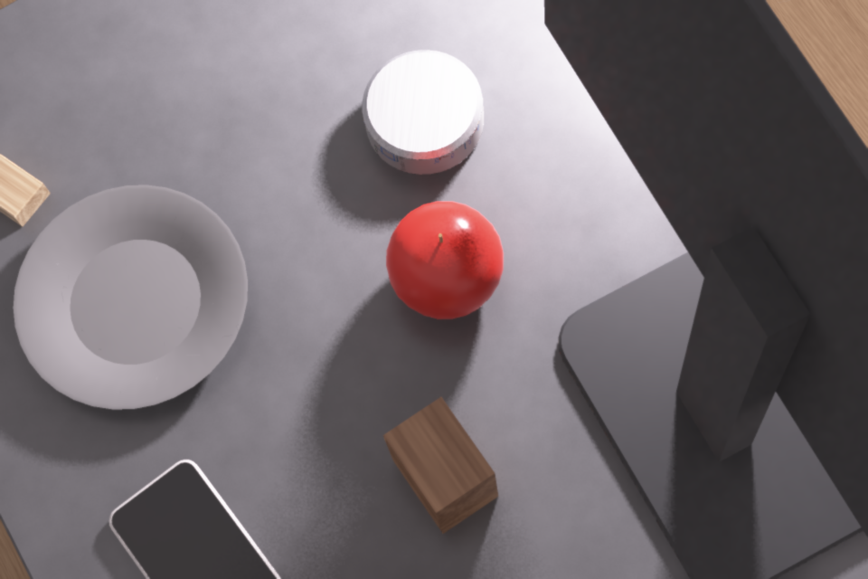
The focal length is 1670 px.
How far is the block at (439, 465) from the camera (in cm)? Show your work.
True span ≈ 4.8 cm
Edges: (410, 486), (473, 443)
Span in the image = sqrt((473 - 410)^2 + (486 - 443)^2) = 76 px
Depth = focal length * true span / span in the image = 1670 * 4.8 / 76 = 105.5 cm
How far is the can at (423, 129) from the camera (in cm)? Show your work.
True span ≈ 8.8 cm
Edges: (423, 51), (423, 174)
Span in the image = 174 - 51 = 123 px
Depth = focal length * true span / span in the image = 1670 * 8.8 / 123 = 119.5 cm
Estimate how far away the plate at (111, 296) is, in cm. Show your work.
True span ≈ 16.3 cm
Edges: (14, 296), (247, 296)
Span in the image = 247 - 14 = 233 px
Depth = focal length * true span / span in the image = 1670 * 16.3 / 233 = 116.8 cm
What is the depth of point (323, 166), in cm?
119.7
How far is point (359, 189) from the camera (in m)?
1.189
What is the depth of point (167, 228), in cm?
117.9
